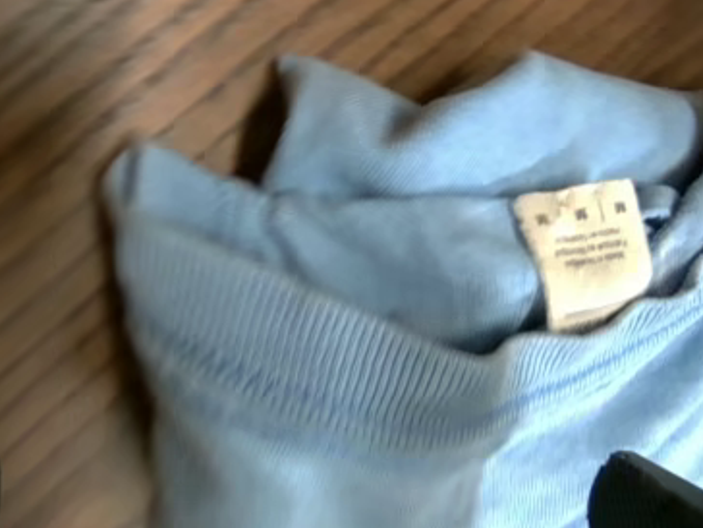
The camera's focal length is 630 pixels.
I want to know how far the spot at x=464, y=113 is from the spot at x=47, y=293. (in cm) 8.7 centimeters
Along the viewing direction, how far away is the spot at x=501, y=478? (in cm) 12.9 centimeters
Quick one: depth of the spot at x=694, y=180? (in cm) 15.2 centimeters
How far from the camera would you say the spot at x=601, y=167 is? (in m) 0.140 meters
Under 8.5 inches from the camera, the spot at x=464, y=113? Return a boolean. true
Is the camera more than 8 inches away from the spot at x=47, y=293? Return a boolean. false
